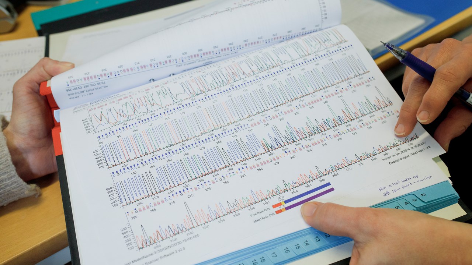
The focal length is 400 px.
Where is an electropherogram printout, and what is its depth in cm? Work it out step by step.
Pixel: (236, 152)
Edge pixels: (72, 194), (397, 110)
Apparent span = √((397 − 72)² + (194 − 110)²) = 336 px
Real span ≈ 27.5 cm
Distance = focal length × real span ÷ apparent span = 400 × 27.5 ÷ 336 = 32.7 cm
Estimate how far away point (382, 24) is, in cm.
42.5
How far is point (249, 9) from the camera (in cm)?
38.5
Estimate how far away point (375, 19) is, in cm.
43.2
